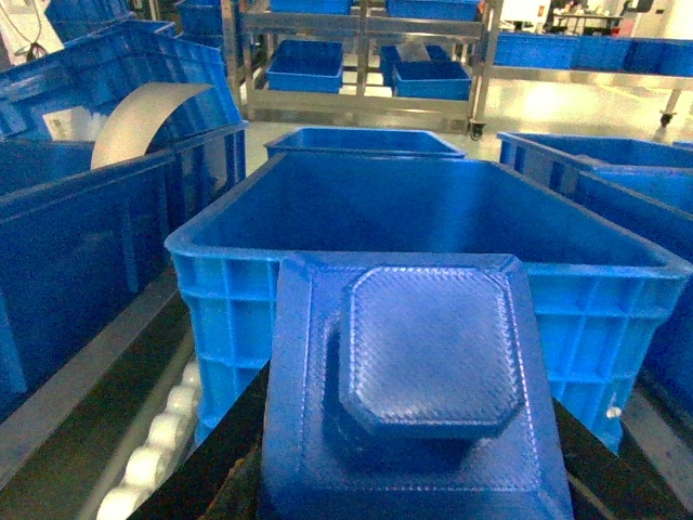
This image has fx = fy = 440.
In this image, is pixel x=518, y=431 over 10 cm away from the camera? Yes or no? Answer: No.
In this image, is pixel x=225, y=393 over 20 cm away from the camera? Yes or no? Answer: Yes.
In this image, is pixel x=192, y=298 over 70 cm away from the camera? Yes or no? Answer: No.
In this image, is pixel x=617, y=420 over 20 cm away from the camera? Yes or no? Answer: Yes.
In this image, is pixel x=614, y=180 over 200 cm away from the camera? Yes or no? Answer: No.
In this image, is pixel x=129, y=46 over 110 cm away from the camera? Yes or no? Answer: No.
